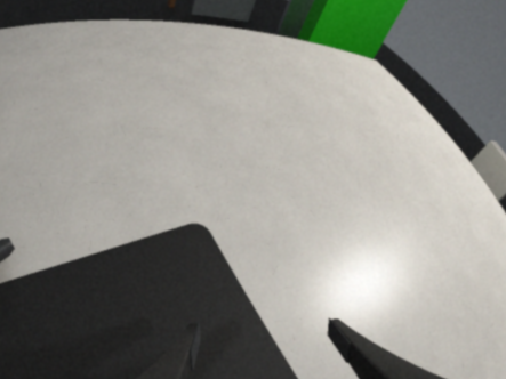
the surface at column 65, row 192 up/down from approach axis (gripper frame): 7.7 cm up
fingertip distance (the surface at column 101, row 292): 12.0 cm
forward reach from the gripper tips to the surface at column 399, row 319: 10.3 cm
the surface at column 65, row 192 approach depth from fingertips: 8.6 cm
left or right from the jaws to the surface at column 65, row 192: left
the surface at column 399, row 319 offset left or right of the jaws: 14.4 cm right
